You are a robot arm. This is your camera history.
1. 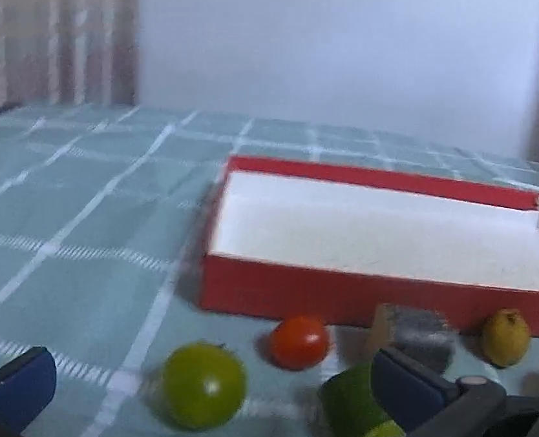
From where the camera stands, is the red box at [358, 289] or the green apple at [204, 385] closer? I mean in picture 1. The green apple
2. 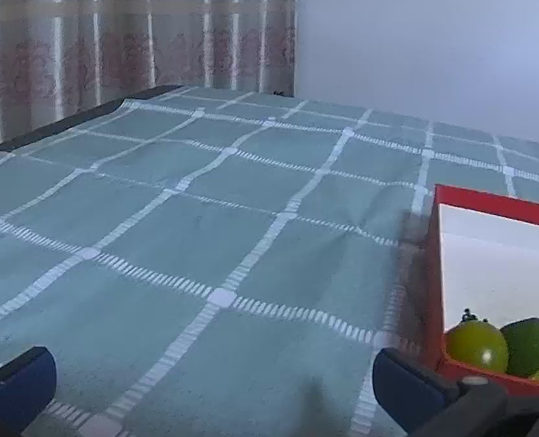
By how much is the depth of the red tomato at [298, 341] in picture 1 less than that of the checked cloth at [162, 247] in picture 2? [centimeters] 7.9 centimetres
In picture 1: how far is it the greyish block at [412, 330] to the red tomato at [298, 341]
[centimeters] 5.2 centimetres
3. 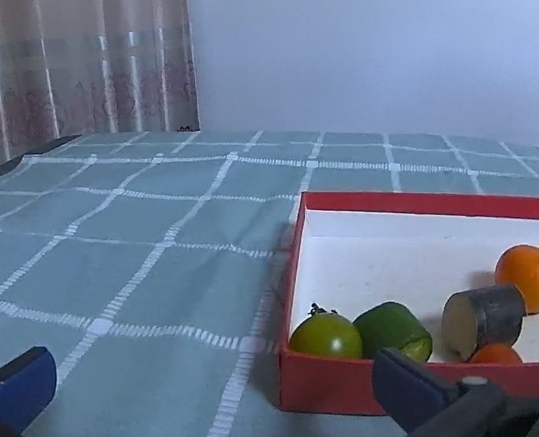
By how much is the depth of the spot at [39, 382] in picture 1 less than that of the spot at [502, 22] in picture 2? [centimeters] 85.7 centimetres
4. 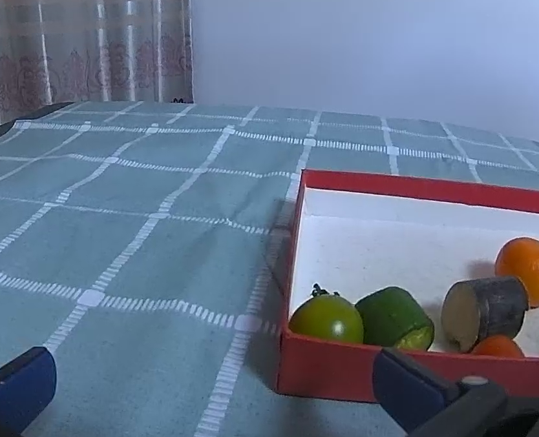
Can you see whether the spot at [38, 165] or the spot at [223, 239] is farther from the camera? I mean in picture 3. The spot at [38, 165]
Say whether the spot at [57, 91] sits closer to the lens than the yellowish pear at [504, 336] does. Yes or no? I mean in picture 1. No
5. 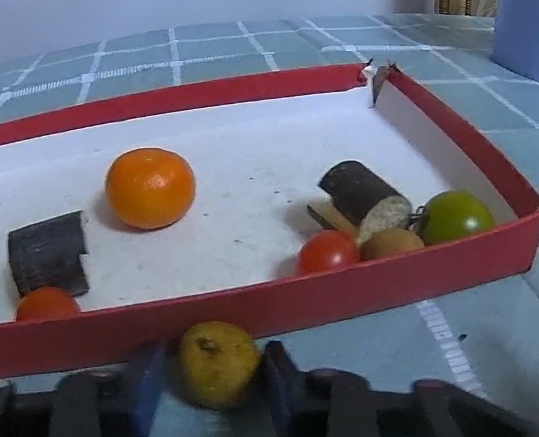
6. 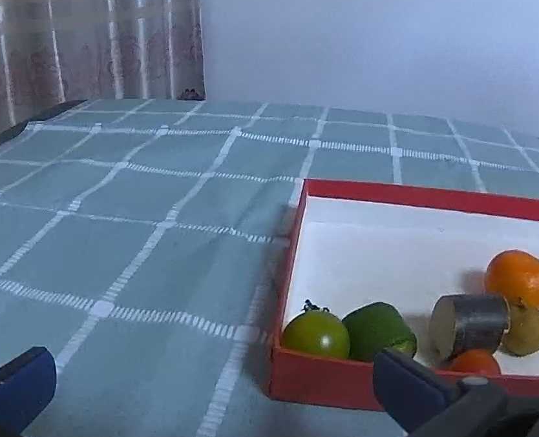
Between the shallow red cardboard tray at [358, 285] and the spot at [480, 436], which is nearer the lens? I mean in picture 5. The spot at [480, 436]
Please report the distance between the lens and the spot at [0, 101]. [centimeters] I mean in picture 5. 41.8 centimetres
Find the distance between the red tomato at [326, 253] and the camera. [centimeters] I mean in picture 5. 18.3 centimetres
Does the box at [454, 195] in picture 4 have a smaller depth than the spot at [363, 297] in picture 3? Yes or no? No
